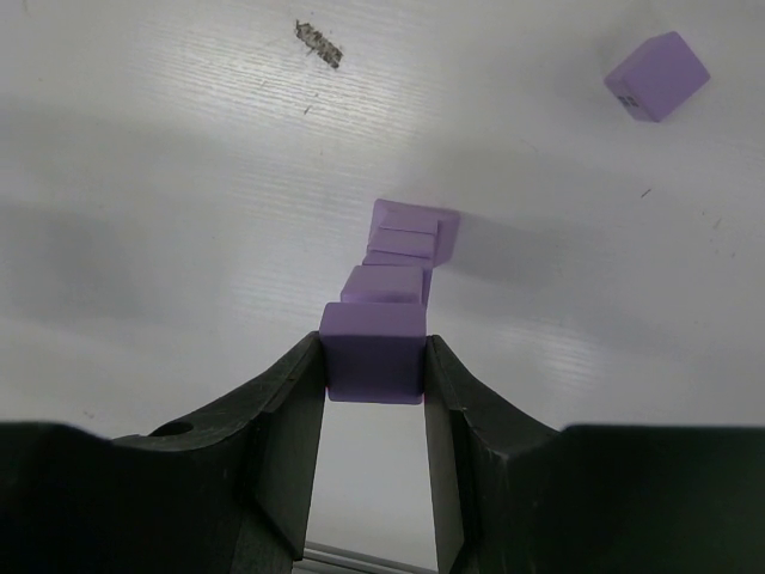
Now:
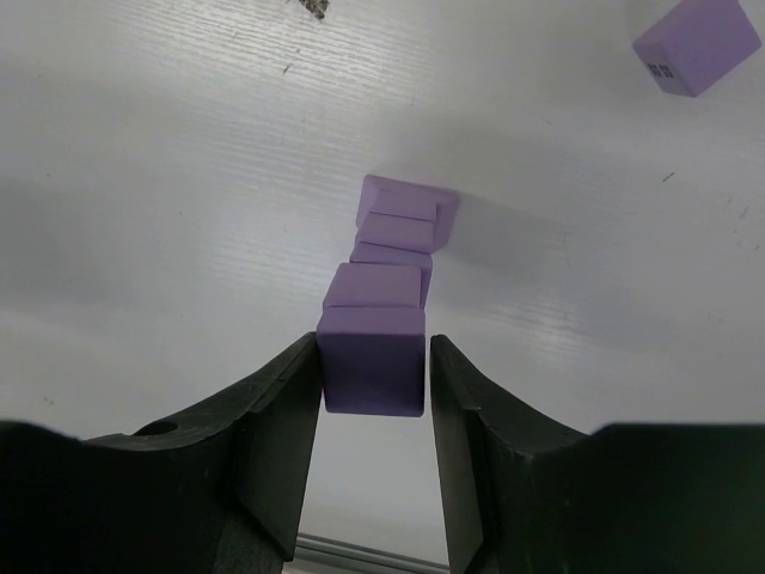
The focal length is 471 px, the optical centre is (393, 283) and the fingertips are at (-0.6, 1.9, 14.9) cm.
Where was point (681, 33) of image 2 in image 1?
[641, 70]
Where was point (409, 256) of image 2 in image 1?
[412, 260]
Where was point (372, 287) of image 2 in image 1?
[382, 283]
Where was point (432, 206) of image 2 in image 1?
[434, 222]
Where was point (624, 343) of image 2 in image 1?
[618, 349]
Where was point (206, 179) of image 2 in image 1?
[236, 207]
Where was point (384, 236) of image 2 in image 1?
[391, 245]
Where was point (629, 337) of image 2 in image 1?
[623, 343]
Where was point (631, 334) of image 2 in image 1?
[625, 340]
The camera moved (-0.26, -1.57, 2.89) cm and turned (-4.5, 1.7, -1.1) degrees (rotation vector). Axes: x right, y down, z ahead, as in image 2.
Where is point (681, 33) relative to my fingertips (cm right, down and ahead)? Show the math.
Match in image 1: (641, 70)
Lens distortion: small
Without the rotation = (641, 70) rotated by (4.5, -1.7, 1.1) degrees = (637, 32)
Shift in x = 637 - 681 = -44 px
Pixels from centre = 637 - 393 = 244 px
Depth = (focal length * move right - pixels from centre * move ahead) / shift = (471 * (-0.26) - 244 * 2.89) / (-44) = (-122.46 - 705.16) / (-44) = -827.62 / (-44) = 18.8 cm
Right of the camera ~ 11.7 cm
Down from the camera ~ -10.1 cm
Offset = (right, down, depth) - fingertips = (11.7, -10.1, 18.8) - (-0.6, 1.9, 14.9) = (12.3, -12.0, 3.9) cm
Between the fingers? no
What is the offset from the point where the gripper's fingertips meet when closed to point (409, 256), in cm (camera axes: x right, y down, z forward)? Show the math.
Match in image 1: (412, 260)
Lens distortion: small
Without the rotation = (412, 260) rotated by (4.5, -1.7, 1.1) degrees = (399, 223)
Shift in y = 223 - 256 = -33 px
Pixels from centre = 223 - 283 = -60 px
Depth = (focal length * move down - pixels from centre * move ahead) / shift = (471 * (-1.57) - (-60) * 2.89) / (-33) = (-739.47 - (-173.4)) / (-33) = -566.07 / (-33) = 17.2 cm
Right of the camera = (x - centre x) * depth / focal length = (409 - 393) * 17.2 / 471 = 0.6 cm
Down from the camera = (y - centre y) * depth / focal length = (256 - 283) * 17.2 / 471 = -1.0 cm
Offset = (right, down, depth) - fingertips = (0.6, -1.0, 17.2) - (-0.6, 1.9, 14.9) = (1.2, -2.9, 2.3) cm
Between the fingers? no
